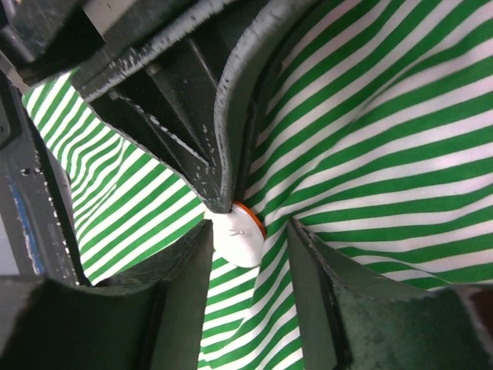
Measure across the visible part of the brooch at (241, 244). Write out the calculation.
Real size ≈ 3.2 cm
Edge pixels: (230, 212), (249, 267)
Apparent size = √((249 - 230)² + (267 - 212)²) = 58 px
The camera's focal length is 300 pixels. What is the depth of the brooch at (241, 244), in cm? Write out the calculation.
Depth = focal length · real size / apparent size = 300 · 3.2 / 58 = 16.6 cm
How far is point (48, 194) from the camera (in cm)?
27.3
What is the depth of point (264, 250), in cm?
15.4
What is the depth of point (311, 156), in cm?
13.4
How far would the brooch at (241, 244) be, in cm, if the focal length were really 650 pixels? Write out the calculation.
Depth = focal length · real size / apparent size = 650 · 3.2 / 58 = 35.9 cm
